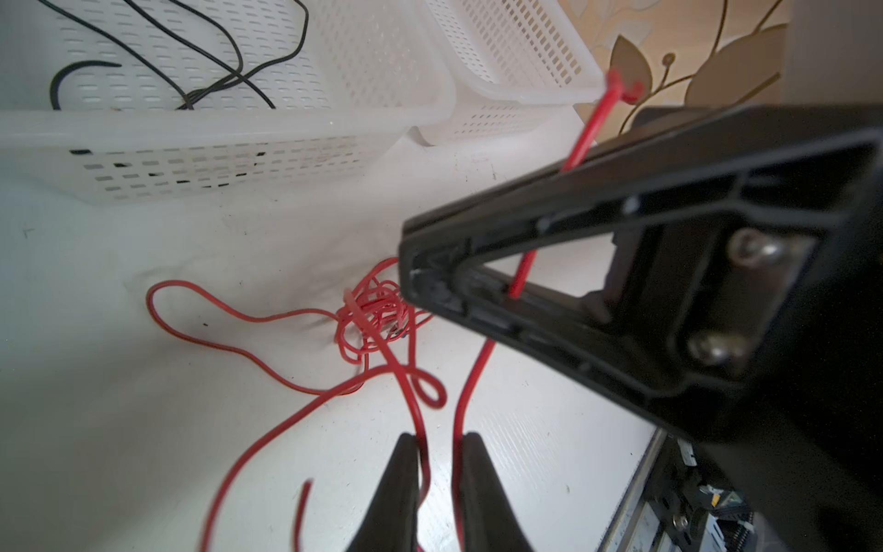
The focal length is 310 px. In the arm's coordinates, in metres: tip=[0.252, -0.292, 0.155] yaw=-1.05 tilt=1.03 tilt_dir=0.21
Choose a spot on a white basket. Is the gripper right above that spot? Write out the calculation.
White basket: at (366, 83)
Where the gripper would land: (341, 454)
Gap right in the picture ≈ -0.029 m, after correcting for the viewing angle (in raw pixels, the point is right of the landing spot)
Gap up in the picture ≈ 0.279 m
Picture right, in the arm's axes = (cos(yaw), sin(yaw)) = (cos(-1.05), sin(-1.05)) = (0.498, -0.867)
Picture up, in the arm's axes = (-sin(yaw), cos(yaw)) = (0.867, 0.498)
Move = gap right · picture right + gap up · picture up = -0.029 · (0.498, -0.867) + 0.279 · (0.867, 0.498) = (0.227, 0.164) m
Goal = tip + move = (0.252, -0.292) + (0.227, 0.164) = (0.479, -0.128) m
Distance to move = √(0.227² + 0.164²) = 0.280 m
Lined up (within 0.02 m)? 0.280 ≥ 0.02, so no
